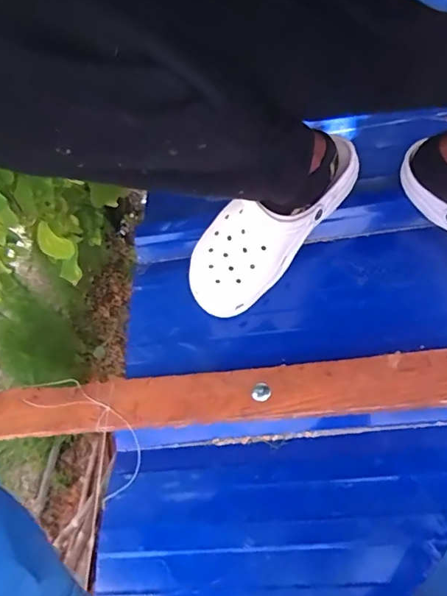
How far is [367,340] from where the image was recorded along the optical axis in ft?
1.79

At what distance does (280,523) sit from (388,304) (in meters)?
0.28

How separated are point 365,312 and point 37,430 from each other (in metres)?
0.40

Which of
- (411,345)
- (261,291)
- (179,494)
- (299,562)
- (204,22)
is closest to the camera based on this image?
(204,22)

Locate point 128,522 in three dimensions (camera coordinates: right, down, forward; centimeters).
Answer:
(-9.0, 21.3, 46.6)

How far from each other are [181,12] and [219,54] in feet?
0.12

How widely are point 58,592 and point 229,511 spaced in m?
0.24

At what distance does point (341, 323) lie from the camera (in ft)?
1.86

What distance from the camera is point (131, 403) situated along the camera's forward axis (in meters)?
0.51

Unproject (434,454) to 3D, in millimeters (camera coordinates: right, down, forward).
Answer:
(202, 148, 461)

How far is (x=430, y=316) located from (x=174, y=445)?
1.065ft

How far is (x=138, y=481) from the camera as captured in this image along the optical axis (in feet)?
1.60

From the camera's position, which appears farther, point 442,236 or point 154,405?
point 442,236

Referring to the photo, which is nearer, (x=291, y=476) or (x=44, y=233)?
(x=291, y=476)

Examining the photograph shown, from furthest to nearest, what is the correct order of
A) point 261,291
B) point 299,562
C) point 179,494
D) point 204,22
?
1. point 261,291
2. point 179,494
3. point 299,562
4. point 204,22

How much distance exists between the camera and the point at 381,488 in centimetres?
45.1

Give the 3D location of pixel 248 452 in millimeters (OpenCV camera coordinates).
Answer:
(26, 157, 497)

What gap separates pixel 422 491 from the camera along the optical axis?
0.44 m

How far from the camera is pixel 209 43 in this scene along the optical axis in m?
0.29

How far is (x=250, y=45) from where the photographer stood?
30.1 centimetres

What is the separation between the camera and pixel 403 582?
41.1 cm

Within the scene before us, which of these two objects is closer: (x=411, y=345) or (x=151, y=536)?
(x=151, y=536)

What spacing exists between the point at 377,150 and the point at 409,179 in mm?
161
